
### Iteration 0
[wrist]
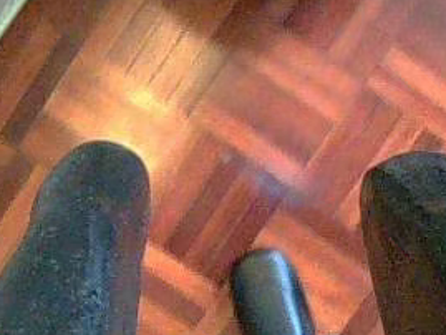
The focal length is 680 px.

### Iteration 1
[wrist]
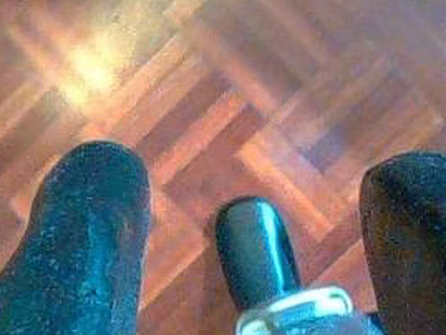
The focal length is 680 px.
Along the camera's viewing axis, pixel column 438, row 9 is 65.2 cm out.
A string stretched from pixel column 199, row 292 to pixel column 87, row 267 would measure 62.4 cm.
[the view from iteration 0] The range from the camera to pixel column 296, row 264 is 65.7 cm.
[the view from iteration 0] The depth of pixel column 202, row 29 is 64.6 cm.
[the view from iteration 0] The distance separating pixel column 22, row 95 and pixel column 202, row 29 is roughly 18.9 cm.
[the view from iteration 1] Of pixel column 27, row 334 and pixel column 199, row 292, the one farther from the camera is pixel column 199, row 292.
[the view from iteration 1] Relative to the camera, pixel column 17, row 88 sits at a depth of 66.5 cm.
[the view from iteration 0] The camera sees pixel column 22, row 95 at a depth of 65.1 cm.
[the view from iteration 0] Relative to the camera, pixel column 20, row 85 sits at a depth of 65.1 cm.
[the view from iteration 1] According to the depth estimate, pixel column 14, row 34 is 66.1 cm from the camera.
